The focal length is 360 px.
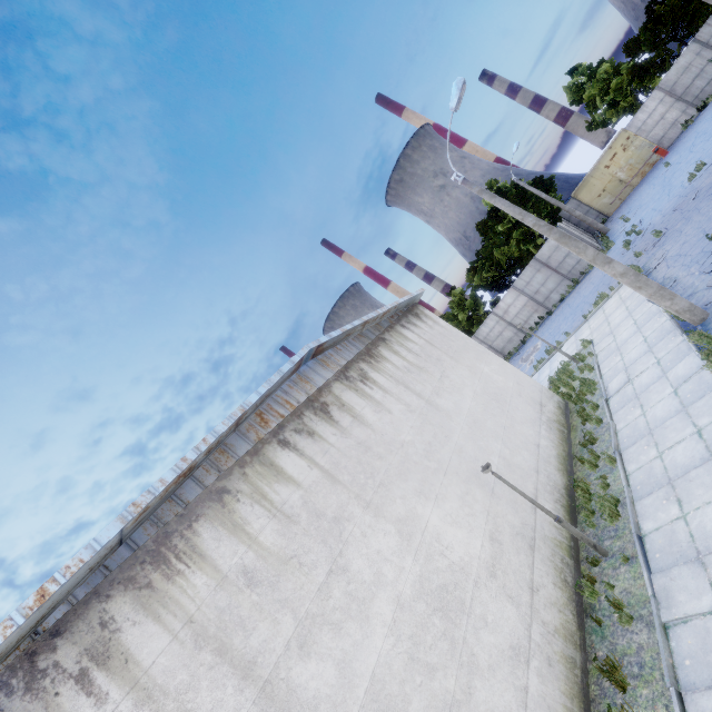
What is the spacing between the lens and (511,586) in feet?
25.3

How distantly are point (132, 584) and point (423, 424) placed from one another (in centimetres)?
756

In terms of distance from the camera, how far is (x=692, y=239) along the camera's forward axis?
48.5ft

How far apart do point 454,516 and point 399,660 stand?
3.29 metres

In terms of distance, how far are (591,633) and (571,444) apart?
6787mm

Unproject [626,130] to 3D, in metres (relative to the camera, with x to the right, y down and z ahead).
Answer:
(22.42, -18.65, 29.47)

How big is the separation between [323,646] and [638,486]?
8.36 meters

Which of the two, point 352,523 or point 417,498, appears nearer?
point 352,523

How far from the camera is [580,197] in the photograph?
3256 cm

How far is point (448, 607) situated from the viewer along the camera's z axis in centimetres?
682

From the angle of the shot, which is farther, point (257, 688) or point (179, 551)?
point (179, 551)

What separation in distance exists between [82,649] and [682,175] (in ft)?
105

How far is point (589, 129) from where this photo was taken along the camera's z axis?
138 ft

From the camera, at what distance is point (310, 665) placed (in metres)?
5.35

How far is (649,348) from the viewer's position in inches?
491

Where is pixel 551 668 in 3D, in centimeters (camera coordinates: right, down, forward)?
(371, 594, 677)

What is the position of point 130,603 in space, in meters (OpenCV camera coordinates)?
(-3.19, 3.51, 5.05)

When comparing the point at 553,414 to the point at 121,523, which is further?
the point at 553,414

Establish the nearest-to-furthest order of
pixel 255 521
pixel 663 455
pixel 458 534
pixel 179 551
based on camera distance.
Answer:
1. pixel 179 551
2. pixel 255 521
3. pixel 458 534
4. pixel 663 455

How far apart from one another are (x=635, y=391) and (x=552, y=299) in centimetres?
1982

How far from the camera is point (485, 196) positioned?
39.5 feet

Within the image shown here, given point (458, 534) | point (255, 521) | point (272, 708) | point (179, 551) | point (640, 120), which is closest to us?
point (272, 708)

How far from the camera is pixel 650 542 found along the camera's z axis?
760 centimetres
